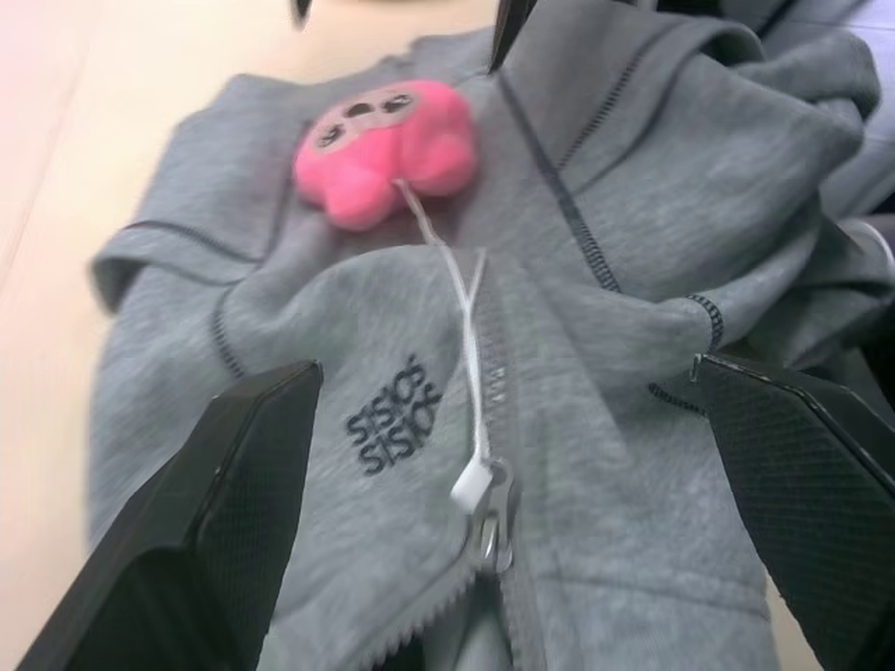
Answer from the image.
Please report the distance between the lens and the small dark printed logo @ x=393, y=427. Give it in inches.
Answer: 6.7 inches
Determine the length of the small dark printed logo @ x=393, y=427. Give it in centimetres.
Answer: 3.3 centimetres
